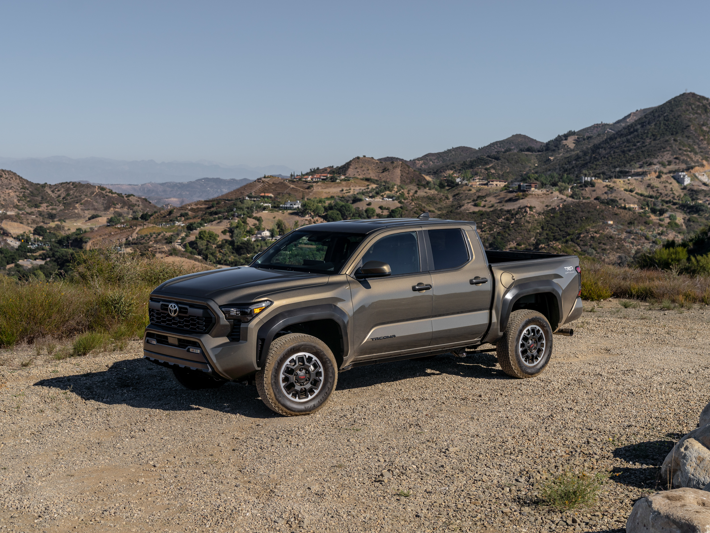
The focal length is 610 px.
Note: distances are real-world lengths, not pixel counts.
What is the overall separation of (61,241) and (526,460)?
51023 millimetres

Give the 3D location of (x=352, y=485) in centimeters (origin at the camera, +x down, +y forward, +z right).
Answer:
(169, 475, -2)

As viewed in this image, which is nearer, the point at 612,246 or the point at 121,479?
the point at 121,479

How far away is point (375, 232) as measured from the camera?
6954 millimetres

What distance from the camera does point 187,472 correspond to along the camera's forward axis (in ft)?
16.4

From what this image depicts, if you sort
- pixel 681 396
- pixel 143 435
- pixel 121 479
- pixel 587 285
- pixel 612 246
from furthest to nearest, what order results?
pixel 612 246 > pixel 587 285 > pixel 681 396 > pixel 143 435 > pixel 121 479

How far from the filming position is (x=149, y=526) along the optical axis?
13.4ft

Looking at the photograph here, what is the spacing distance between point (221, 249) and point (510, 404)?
120 feet

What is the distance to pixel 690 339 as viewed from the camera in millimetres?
10742

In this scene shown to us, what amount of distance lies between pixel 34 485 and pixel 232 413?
217 centimetres

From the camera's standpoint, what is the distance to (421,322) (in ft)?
22.9

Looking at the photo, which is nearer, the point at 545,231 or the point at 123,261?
the point at 123,261

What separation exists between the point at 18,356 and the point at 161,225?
59498mm

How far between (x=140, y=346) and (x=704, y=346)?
29.9 feet

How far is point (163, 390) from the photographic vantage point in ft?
24.4

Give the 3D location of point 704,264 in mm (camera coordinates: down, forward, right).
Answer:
(-81, 21963, 12326)

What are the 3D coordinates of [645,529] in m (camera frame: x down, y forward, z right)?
(1.48, 3.52, 1.63)

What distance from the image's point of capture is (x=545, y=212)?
7314 cm

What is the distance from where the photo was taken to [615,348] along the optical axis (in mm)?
9918

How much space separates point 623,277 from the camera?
58.8 ft

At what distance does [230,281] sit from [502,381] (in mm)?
3763

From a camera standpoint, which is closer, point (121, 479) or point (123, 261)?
point (121, 479)

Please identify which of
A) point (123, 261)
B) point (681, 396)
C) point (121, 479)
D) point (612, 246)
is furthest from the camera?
point (612, 246)
